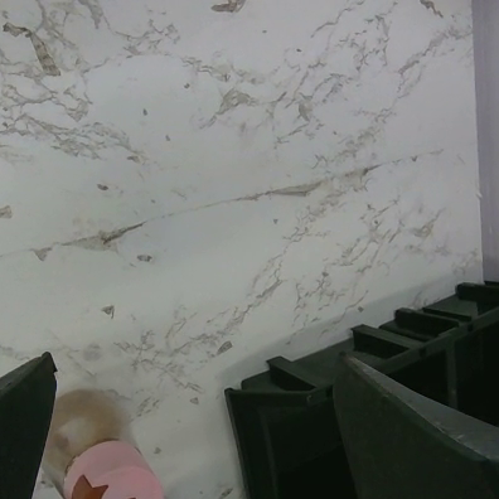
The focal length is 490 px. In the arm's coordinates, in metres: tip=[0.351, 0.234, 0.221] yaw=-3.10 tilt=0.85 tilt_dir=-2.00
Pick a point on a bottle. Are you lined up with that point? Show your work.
Bottle: at (105, 479)
Where the gripper would land if lowered vertically: (55, 299)
Offset right in the image: about 0.001 m
Offset up in the image: about -0.081 m
Image right, in the arm's axes = (cos(yaw), sin(yaw)) = (cos(-3.10), sin(-3.10)) = (-0.999, -0.042)
Image up, in the arm's axes = (-sin(yaw), cos(yaw)) = (0.042, -0.999)
Move = offset right * image right + offset up * image up = 0.001 * (-0.999, -0.042) + (-0.081) * (0.042, -0.999) = (-0.004, 0.081) m
Target = tip + move = (0.351, 0.234) + (-0.004, 0.081) = (0.347, 0.315) m
Length of the move = sqrt((-0.004)^2 + 0.081^2) = 0.081 m
Lined up (within 0.02 m)? 0.081 >= 0.02, so no
